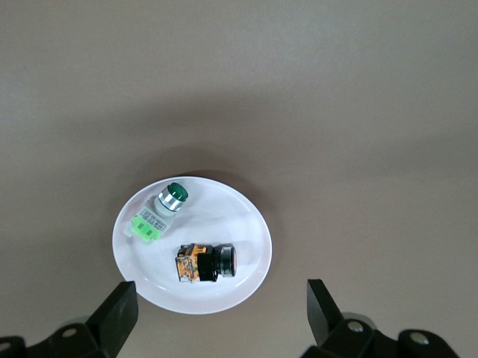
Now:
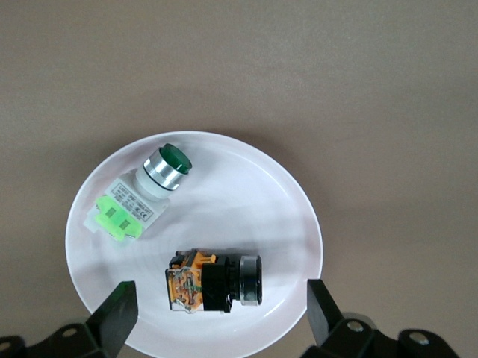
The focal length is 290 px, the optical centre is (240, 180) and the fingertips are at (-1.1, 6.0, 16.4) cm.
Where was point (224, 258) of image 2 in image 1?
[211, 249]
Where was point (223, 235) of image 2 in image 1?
[210, 234]
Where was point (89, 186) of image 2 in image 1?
[125, 209]
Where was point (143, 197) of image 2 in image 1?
[160, 216]
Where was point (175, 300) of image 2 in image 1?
[182, 276]
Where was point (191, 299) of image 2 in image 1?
[192, 274]
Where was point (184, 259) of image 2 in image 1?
[186, 251]
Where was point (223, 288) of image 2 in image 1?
[211, 267]
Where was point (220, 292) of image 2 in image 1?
[209, 270]
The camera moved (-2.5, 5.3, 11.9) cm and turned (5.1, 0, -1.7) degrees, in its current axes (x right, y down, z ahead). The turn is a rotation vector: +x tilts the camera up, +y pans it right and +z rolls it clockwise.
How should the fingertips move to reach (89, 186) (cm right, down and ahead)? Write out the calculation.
In image 1: (125, 209)
Lens distortion: small
Corrected for the turn = (125, 209) rotated by (-5.1, 0, 1.7) degrees = (122, 232)
Shift in y = 232 - 186 = 46 px
Pixels from centre = 232 - 180 = 52 px
Depth = (focal length * move down - pixels from centre * move ahead) / shift = (290 * 5.3 - 52 * 11.9) / 46 = (1537 - 618.8) / 46 = 918.2 / 46 = 20.0 cm
Right of the camera = (x - centre x) * depth / focal length = (89 - 240) * 20.0 / 290 = -10.4 cm
Down from the camera = (y - centre y) * depth / focal length = (186 - 180) * 20.0 / 290 = 0.4 cm
Offset = (right, down, depth) - fingertips = (-10.4, 0.4, 20.0) - (-1.1, 6.0, 16.4) = (-9.3, -5.6, 3.6) cm
Would closing now pinch that exact spot? no
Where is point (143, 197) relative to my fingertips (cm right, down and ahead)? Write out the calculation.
In image 1: (160, 216)
Lens distortion: small
Corrected for the turn = (160, 216) rotated by (-5.1, 0, 1.7) degrees = (157, 240)
Shift in y = 240 - 197 = 43 px
Pixels from centre = 240 - 180 = 60 px
Depth = (focal length * move down - pixels from centre * move ahead) / shift = (290 * 5.3 - 60 * 11.9) / 43 = (1537 - 714) / 43 = 823 / 43 = 19.1 cm
Right of the camera = (x - centre x) * depth / focal length = (143 - 240) * 19.1 / 290 = -6.4 cm
Down from the camera = (y - centre y) * depth / focal length = (197 - 180) * 19.1 / 290 = 1.1 cm
Offset = (right, down, depth) - fingertips = (-6.4, 1.1, 19.1) - (-1.1, 6.0, 16.4) = (-5.3, -4.9, 2.7) cm
Would closing now pinch that exact spot? no
